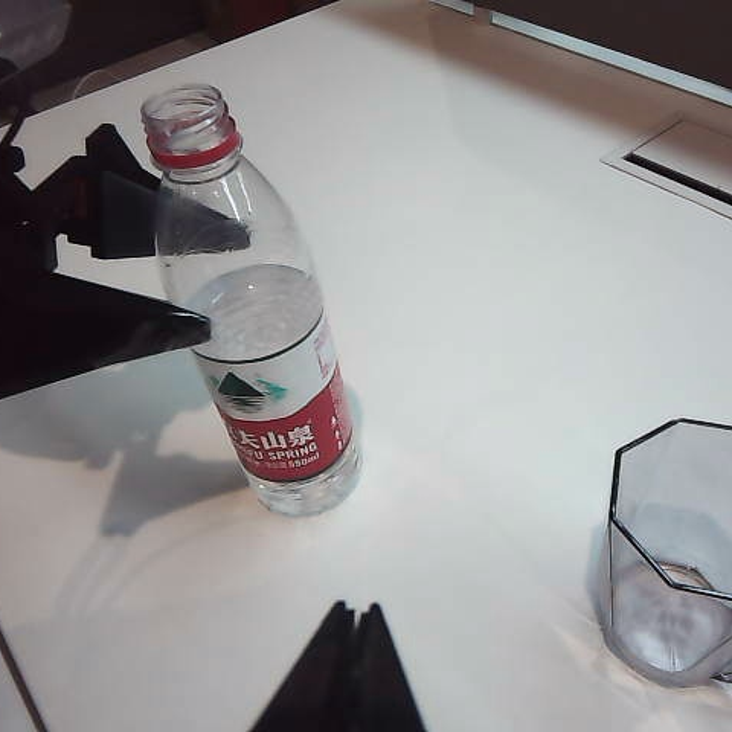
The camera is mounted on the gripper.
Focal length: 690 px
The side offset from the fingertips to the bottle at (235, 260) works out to 0.065 meters left.
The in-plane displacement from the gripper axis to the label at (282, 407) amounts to 0.058 meters left and 0.095 meters down.
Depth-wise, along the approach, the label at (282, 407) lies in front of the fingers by 0.187 meters.
